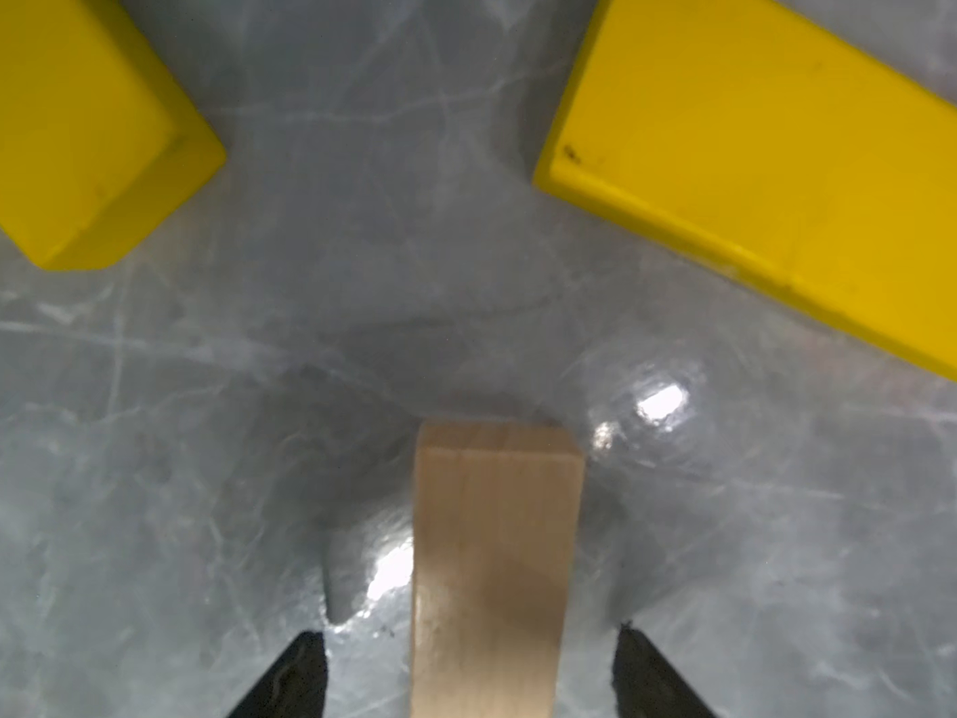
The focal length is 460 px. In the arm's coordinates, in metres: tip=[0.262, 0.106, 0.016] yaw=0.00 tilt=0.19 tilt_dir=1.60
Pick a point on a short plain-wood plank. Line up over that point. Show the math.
Short plain-wood plank: at (490, 564)
Spot straight below the gripper: (453, 659)
Offset right in the image ≈ 0.006 m
Offset up in the image ≈ 0.024 m
Image right, in the arm's axes = (cos(yaw), sin(yaw)) = (cos(0.00), sin(0.00)) = (1.000, 0.000)
Image up, in the arm's axes = (-sin(yaw), cos(yaw)) = (0.000, 1.000)
Move = offset right × image right + offset up × image up = 0.006 × (1.000, 0.000) + 0.024 × (0.000, 1.000) = (0.006, 0.024) m
Goal = tip + move = (0.262, 0.106) + (0.006, 0.024) = (0.268, 0.130) m
Length of the move = √(0.006² + 0.024²) = 0.025 m
Lined up before moving (within 0.02 m)? 0.025 ≥ 0.02, so no
